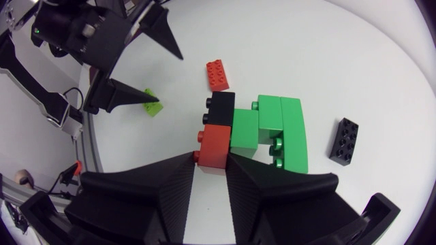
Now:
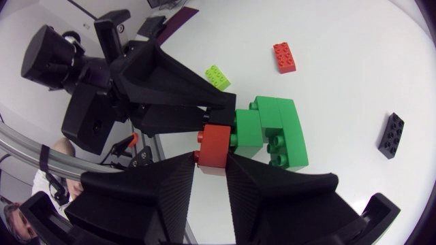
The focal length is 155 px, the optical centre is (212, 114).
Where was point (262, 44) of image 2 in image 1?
[196, 63]
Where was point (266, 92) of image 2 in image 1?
[197, 113]
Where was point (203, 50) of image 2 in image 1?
[140, 73]
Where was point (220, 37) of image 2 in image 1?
[157, 58]
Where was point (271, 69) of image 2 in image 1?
[203, 88]
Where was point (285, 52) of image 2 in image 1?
[217, 70]
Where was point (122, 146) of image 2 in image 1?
[68, 174]
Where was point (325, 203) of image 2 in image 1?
on the gripper
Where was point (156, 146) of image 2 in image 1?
hidden
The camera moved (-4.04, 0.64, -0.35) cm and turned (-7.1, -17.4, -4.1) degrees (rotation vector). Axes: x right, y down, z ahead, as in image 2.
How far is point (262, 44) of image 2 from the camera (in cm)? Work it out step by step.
In image 1: (196, 63)
Lens distortion: too large to triangulate
Estimated depth ≈ 31.5 cm
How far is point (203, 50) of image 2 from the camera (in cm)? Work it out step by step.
In image 1: (140, 73)
Lens distortion: too large to triangulate
Estimated depth ≈ 42.4 cm
